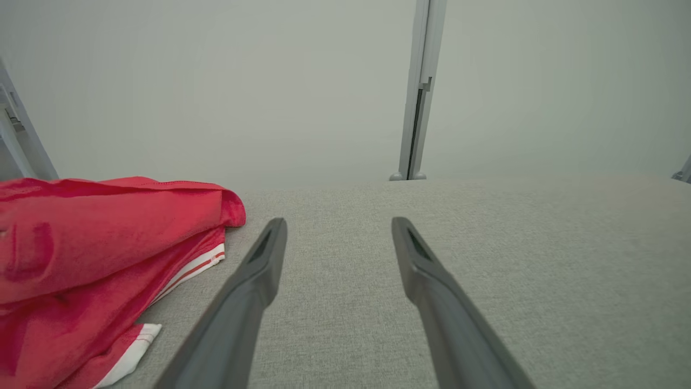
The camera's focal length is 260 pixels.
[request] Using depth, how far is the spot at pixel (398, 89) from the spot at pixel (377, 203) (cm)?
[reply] 43.5cm.
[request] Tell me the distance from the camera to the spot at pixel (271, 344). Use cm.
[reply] 19.7cm.
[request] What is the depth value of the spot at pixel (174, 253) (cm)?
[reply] 24.1cm.
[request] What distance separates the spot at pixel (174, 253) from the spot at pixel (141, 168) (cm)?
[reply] 64.6cm.
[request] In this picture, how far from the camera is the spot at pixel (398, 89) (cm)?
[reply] 68.3cm.
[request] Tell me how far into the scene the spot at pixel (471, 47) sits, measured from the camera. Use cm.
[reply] 64.4cm.
